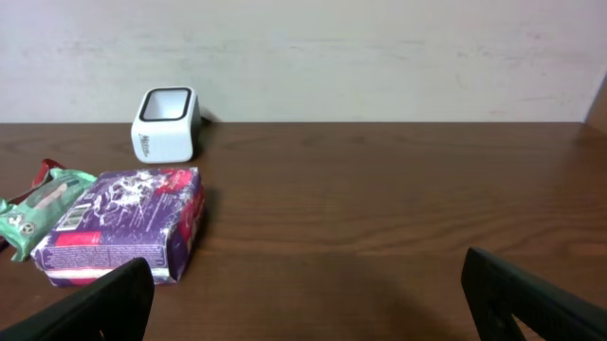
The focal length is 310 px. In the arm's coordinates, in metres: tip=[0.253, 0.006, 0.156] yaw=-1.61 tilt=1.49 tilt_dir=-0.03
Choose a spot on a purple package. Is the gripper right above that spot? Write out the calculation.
Purple package: pixel (131, 219)
Where the gripper would land: below the picture
Offset right in the picture: about -0.158 m
Offset up in the picture: about 0.155 m
Picture right, in the arm's axes = (cos(yaw), sin(yaw)) = (cos(-1.61), sin(-1.61)) = (-0.039, -0.999)
Picture up, in the arm's axes = (-sin(yaw), cos(yaw)) = (0.999, -0.039)
Move = offset right * picture right + offset up * picture up = -0.158 * (-0.039, -0.999) + 0.155 * (0.999, -0.039) = (0.161, 0.152) m
Goal = tip + move = (0.253, 0.006) + (0.161, 0.152) = (0.414, 0.158) m
Distance to move = sqrt(0.161^2 + 0.152^2) = 0.221 m
Lined up (within 0.02 m)? 0.221 >= 0.02, so no
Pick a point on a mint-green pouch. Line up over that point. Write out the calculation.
Mint-green pouch: pixel (30, 217)
Where the gripper would land: below the picture
Offset right in the picture: about -0.284 m
Offset up in the picture: about 0.183 m
Picture right, in the arm's axes = (cos(yaw), sin(yaw)) = (cos(-1.61), sin(-1.61)) = (-0.039, -0.999)
Picture up, in the arm's axes = (-sin(yaw), cos(yaw)) = (0.999, -0.039)
Move = offset right * picture right + offset up * picture up = -0.284 * (-0.039, -0.999) + 0.183 * (0.999, -0.039) = (0.194, 0.277) m
Goal = tip + move = (0.253, 0.006) + (0.194, 0.277) = (0.447, 0.283) m
Distance to move = sqrt(0.194^2 + 0.277^2) = 0.338 m
Already lined up (within 0.02 m)? 0.338 >= 0.02, so no
